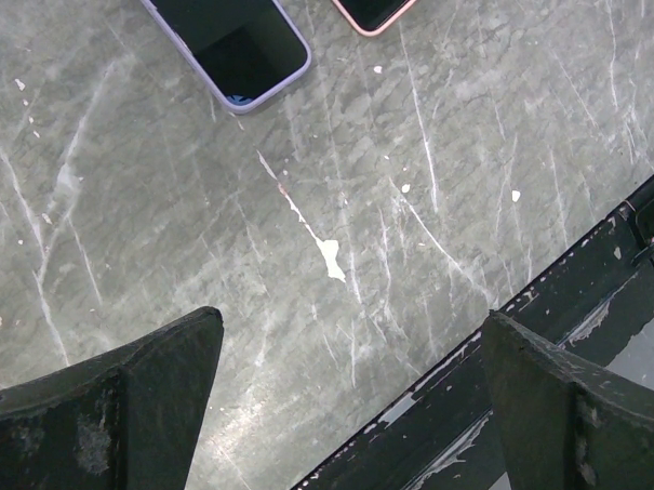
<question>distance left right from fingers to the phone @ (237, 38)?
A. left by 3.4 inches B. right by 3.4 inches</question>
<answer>A.</answer>
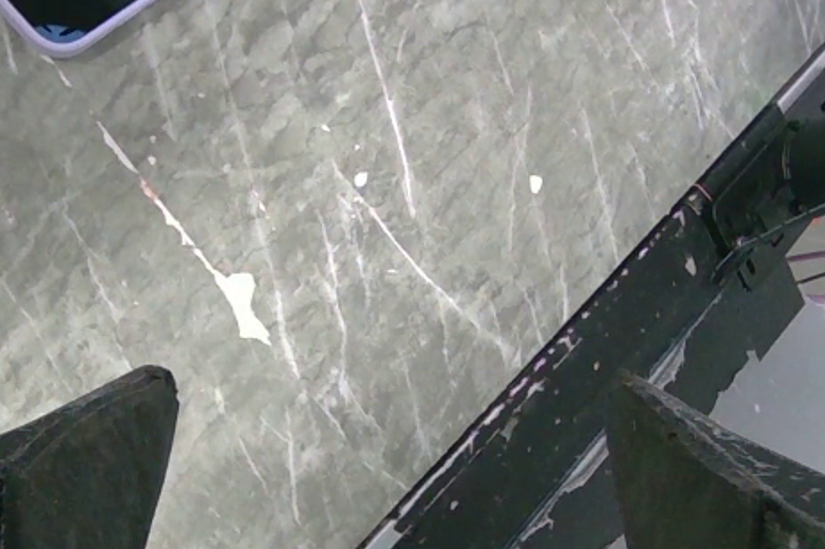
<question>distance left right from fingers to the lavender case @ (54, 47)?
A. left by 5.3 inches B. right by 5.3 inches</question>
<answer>A.</answer>
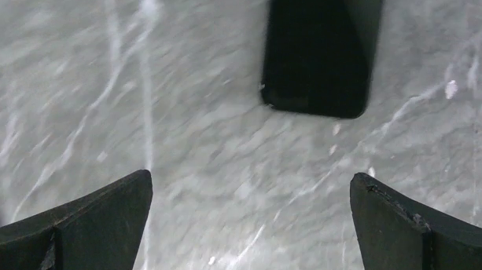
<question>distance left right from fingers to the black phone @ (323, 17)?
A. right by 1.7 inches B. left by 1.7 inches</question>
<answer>A.</answer>
